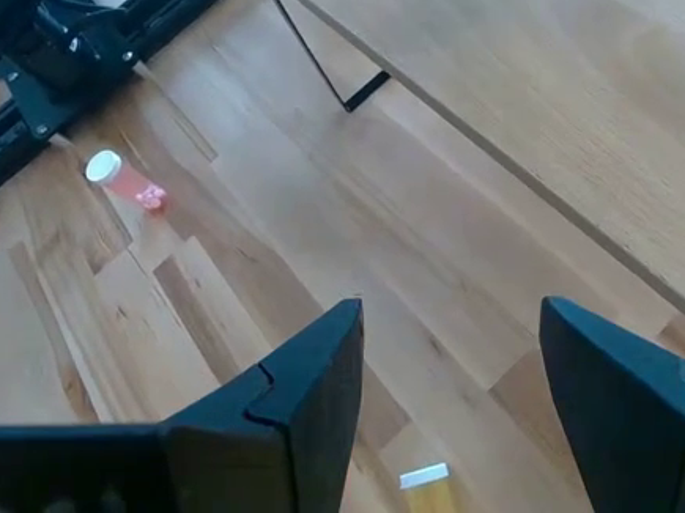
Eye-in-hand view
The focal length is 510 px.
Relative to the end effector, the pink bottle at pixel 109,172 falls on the left.
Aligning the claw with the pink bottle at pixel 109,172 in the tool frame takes 237 mm left and 37 mm down.
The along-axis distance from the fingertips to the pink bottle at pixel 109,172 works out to 272 mm.
